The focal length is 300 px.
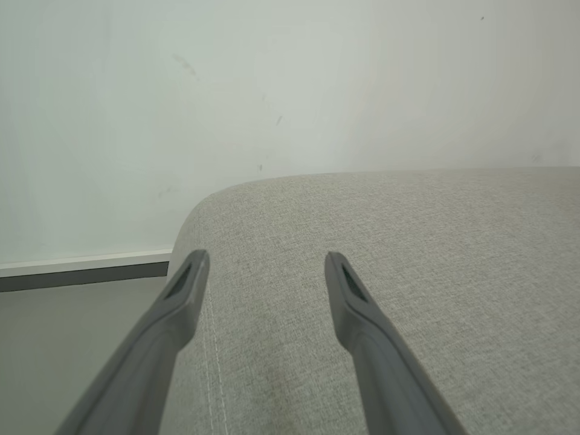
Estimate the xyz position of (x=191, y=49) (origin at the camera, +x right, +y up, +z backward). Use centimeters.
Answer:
(-15.3, 25.9, -46.1)

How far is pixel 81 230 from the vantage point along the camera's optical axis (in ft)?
1.809

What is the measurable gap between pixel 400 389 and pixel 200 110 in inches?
20.90

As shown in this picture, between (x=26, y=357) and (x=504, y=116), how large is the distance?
1.083 metres

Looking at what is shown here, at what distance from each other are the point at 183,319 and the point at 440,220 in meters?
0.228

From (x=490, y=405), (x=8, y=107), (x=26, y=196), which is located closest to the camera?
(x=490, y=405)

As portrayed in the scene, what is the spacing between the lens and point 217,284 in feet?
0.676

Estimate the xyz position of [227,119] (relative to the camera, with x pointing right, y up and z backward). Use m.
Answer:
(-0.114, 0.174, -0.532)

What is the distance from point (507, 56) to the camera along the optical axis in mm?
631

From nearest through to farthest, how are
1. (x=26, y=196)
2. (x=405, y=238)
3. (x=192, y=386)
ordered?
1. (x=192, y=386)
2. (x=405, y=238)
3. (x=26, y=196)

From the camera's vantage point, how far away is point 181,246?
0.275m

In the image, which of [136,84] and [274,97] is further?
[274,97]

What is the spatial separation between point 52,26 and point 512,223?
591 mm

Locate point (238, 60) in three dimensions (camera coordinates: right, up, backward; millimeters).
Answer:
(-86, 254, -489)

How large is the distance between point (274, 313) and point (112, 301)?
1.809ft

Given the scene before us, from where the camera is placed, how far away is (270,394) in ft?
0.447

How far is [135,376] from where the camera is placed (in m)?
0.059

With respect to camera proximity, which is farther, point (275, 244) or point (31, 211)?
point (31, 211)

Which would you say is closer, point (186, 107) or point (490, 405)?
point (490, 405)

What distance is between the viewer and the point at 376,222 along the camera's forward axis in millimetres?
245

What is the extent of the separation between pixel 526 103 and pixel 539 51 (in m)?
0.107

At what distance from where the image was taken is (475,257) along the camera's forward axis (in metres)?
0.206

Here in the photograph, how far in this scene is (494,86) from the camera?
66.2 centimetres
